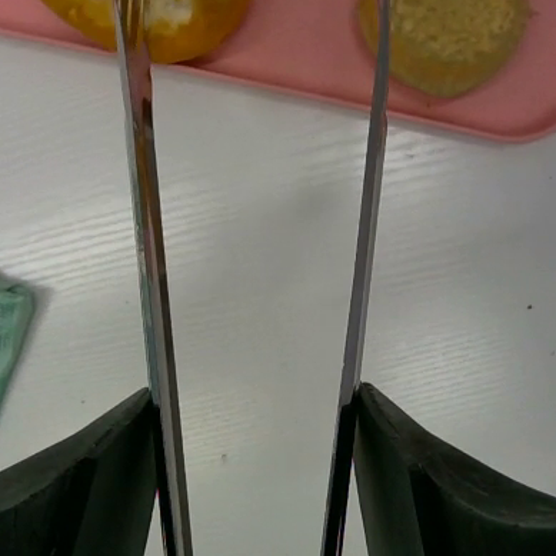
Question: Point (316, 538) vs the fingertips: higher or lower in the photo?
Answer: lower

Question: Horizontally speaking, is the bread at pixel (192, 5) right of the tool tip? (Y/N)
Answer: N

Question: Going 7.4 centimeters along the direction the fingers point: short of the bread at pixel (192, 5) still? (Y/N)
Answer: Y

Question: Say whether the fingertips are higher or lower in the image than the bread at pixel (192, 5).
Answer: lower

